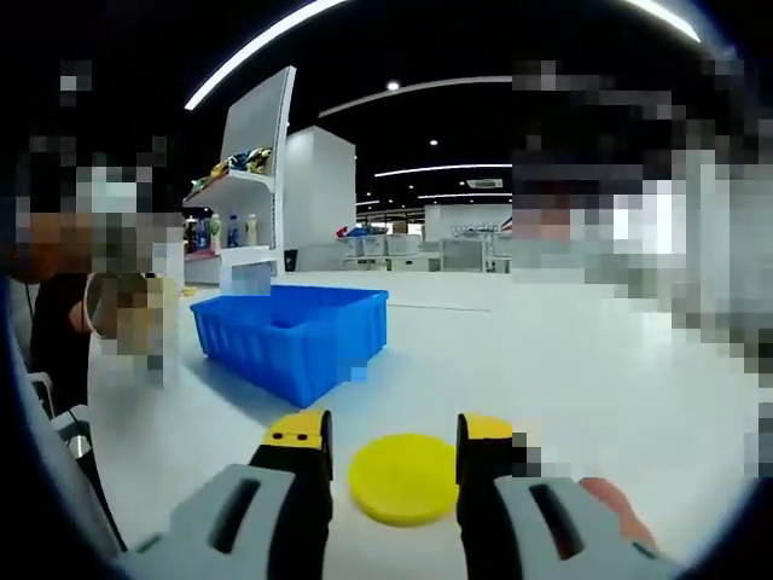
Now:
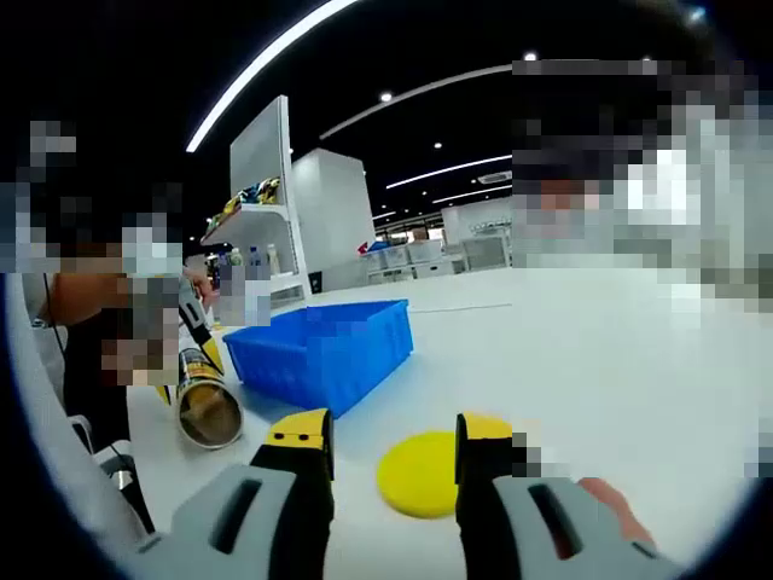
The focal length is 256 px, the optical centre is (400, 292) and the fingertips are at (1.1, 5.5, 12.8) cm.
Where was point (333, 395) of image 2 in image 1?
[305, 383]
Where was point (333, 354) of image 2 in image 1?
[311, 340]
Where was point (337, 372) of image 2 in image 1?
[313, 357]
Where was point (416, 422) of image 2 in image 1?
[390, 420]
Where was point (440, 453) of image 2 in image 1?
[416, 455]
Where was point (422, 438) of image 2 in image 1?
[397, 438]
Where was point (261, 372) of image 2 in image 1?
[228, 348]
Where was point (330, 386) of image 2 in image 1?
[303, 371]
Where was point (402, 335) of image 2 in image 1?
[379, 327]
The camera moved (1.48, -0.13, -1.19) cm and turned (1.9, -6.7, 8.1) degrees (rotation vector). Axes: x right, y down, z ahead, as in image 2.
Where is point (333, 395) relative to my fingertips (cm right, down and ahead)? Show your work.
Same point in image 1: (305, 383)
Lens distortion: too large to triangulate
Depth by eye ≈ 20.6 cm
Right of the camera ≈ -5.9 cm
Down from the camera ≈ 9.1 cm
From the fingertips = (right, down, depth) - fingertips = (-5.9, 9.1, 20.6) - (1.1, 5.5, 12.8) = (-7.0, 3.6, 7.8) cm
Between the fingers? no
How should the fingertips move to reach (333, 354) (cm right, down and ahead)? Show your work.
Same point in image 1: (311, 340)
Lens distortion: too large to triangulate
Depth by eye ≈ 20.6 cm
Right of the camera ≈ -5.6 cm
Down from the camera ≈ 5.2 cm
From the fingertips = (right, down, depth) - fingertips = (-5.6, 5.2, 20.6) - (1.1, 5.5, 12.8) = (-6.7, -0.3, 7.8) cm
Between the fingers? no
